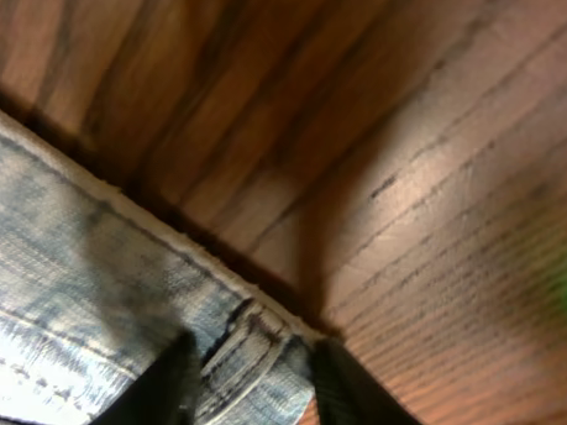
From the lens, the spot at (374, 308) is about 4in away.
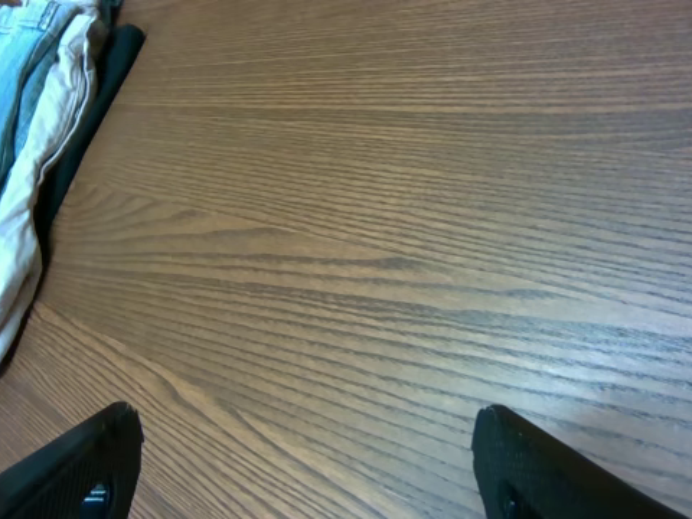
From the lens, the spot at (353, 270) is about 11in away.
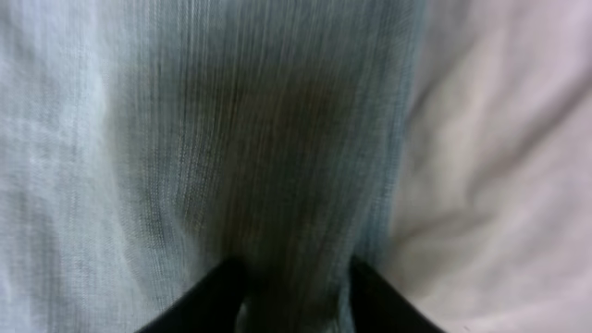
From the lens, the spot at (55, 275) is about 4in away.
